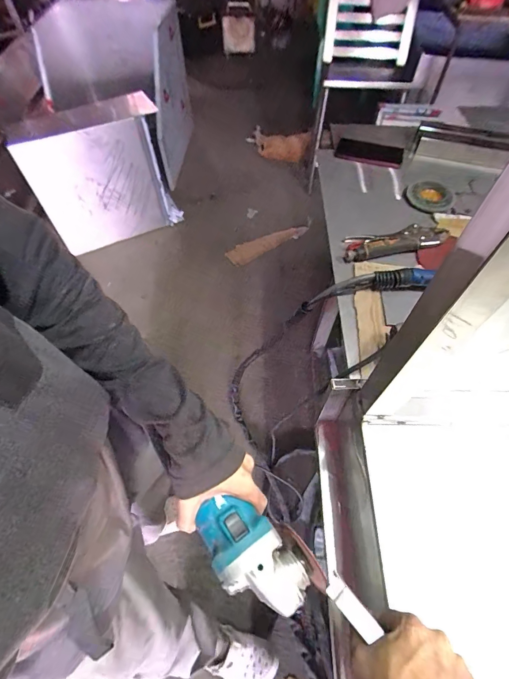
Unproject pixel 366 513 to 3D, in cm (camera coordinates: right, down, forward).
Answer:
(16.4, 25.6, 50.4)

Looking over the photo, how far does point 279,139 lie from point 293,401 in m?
1.63

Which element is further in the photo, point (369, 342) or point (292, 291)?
point (292, 291)

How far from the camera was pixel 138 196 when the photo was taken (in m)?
1.65

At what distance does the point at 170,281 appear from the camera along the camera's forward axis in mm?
1728

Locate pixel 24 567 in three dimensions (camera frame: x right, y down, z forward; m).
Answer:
(-0.167, 0.166, 0.250)

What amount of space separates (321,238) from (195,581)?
153.8 cm

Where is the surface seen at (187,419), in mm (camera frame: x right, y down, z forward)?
(-69, 83, 354)

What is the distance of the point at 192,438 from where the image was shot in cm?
35.5

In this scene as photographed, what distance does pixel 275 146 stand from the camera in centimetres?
211.2

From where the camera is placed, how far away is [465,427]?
18.35 inches

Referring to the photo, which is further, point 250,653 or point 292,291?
point 292,291

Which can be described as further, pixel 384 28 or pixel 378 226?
pixel 384 28

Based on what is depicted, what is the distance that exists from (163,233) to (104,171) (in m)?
0.39

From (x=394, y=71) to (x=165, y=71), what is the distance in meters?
1.22

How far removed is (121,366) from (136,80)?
2309 mm

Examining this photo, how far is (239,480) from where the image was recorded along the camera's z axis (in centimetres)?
37.1

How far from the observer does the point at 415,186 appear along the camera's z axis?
0.73 meters

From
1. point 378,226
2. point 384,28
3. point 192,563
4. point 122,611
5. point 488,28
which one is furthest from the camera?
point 384,28

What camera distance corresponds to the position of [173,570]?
1041mm

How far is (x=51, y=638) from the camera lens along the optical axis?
14.86 inches

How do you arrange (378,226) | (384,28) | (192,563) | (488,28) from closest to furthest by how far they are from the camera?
1. (378,226)
2. (192,563)
3. (488,28)
4. (384,28)

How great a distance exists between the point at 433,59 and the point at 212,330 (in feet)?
4.95
